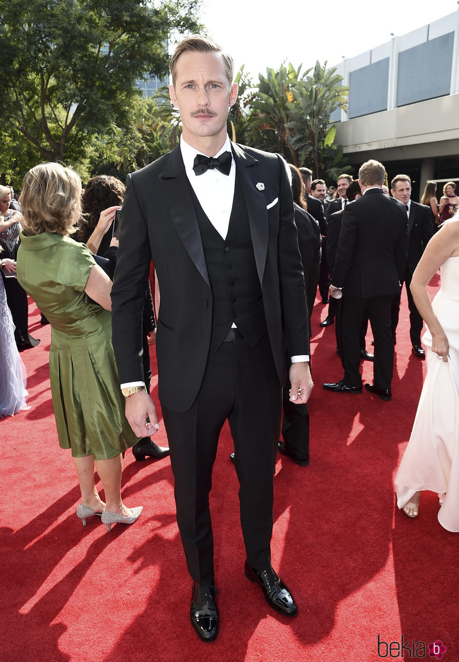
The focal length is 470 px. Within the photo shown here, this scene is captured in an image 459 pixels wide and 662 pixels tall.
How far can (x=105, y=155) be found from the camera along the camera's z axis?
19.9 metres

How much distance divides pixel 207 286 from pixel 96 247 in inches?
63.9

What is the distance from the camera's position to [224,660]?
1928 millimetres

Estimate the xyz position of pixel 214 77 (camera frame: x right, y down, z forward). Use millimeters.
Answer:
(-54, -898, 1682)

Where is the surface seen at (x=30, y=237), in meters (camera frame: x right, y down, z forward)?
(-0.99, -0.46, 2.35)

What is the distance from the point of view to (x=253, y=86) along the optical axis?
2405cm

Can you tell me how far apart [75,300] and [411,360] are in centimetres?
431

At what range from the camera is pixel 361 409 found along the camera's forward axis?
4.32 meters

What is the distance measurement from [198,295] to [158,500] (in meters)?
1.84

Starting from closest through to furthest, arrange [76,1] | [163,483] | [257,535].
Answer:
[257,535] → [163,483] → [76,1]

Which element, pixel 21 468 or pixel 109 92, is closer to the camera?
pixel 21 468

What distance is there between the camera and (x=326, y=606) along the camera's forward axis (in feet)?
7.14

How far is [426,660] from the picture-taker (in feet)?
6.31

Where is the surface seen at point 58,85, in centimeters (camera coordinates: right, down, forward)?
(-541, -778, 1504)

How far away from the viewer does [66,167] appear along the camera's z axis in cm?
249

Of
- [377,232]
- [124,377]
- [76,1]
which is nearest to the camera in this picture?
[124,377]

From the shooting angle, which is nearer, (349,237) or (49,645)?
(49,645)

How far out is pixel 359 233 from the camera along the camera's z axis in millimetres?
4348

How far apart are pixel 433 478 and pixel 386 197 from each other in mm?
2639

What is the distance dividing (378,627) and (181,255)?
70.9 inches

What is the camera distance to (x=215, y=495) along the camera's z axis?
306cm

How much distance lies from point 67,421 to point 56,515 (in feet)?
2.23

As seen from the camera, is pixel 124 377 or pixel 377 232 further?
pixel 377 232
